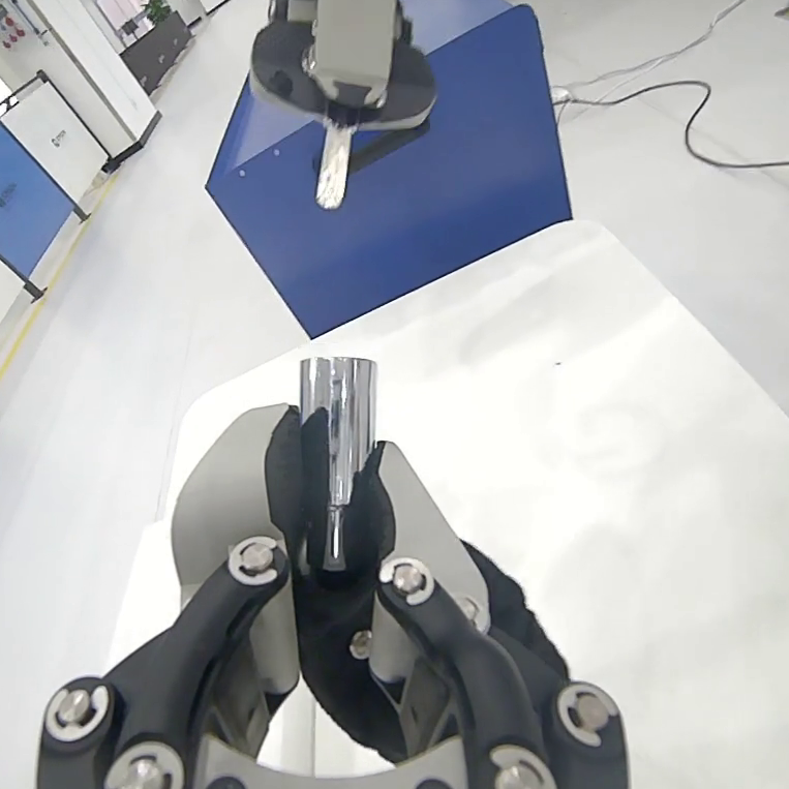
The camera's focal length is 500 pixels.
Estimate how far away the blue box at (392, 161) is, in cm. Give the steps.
Physical size ≈ 40.7 cm
Edges: (254, 257), (543, 57)
Size in pixels = √((543 − 254)² + (257 − 57)²) = 351 px
Depth = focal length × physical size / size in pixels = 500 × 40.7 / 351 = 58.0 cm
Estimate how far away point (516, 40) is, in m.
0.50
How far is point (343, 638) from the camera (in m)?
0.11
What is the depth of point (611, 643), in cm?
31.6
